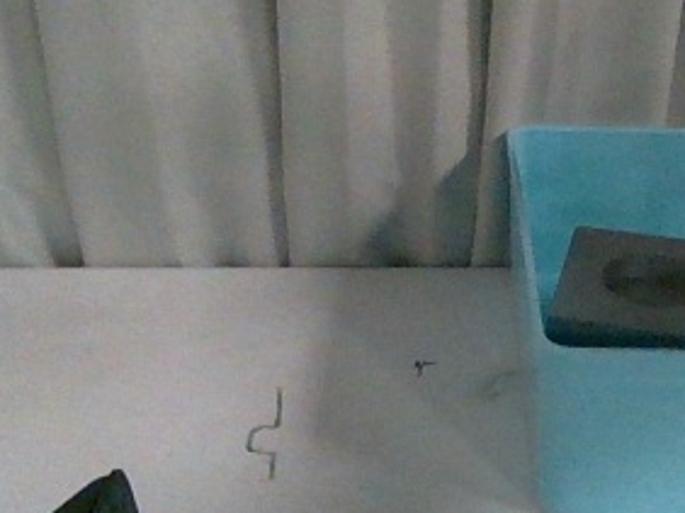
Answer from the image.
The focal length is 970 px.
Say the depth of pixel x=518, y=380. approximately 21.1 inches
Looking at this photo, what's the depth of pixel x=105, y=108? approximately 23.2 inches
Is pixel x=81, y=224 in excess of 50 inches from the lens? Write 1 for yes and 0 for no. 0
Say the depth of pixel x=307, y=61. approximately 22.0 inches
Distance of pixel x=132, y=59 from the lens? approximately 22.4 inches
Checking: how far is pixel x=387, y=210 from my camera right now? approximately 24.5 inches
Work out how far pixel x=280, y=336 is from the camera's viewpoint. approximately 22.9 inches
Find the distance between pixel x=105, y=108 and pixel x=387, y=210. approximately 7.1 inches
